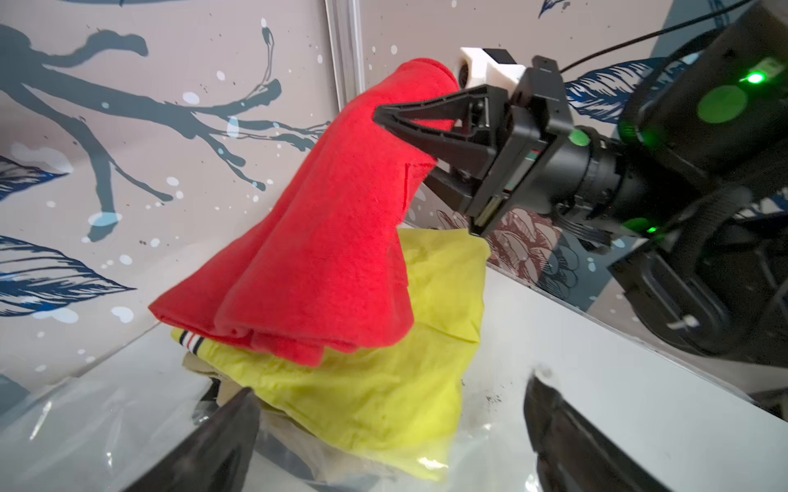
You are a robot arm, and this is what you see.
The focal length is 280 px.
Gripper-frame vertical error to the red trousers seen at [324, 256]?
2.1 cm up

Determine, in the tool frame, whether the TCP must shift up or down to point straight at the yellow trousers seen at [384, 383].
down

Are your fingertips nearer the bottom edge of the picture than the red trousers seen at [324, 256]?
yes

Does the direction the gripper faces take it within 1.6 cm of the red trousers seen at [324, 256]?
no

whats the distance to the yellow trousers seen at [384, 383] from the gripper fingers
15.5 cm

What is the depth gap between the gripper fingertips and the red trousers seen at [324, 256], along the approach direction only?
5.4 cm

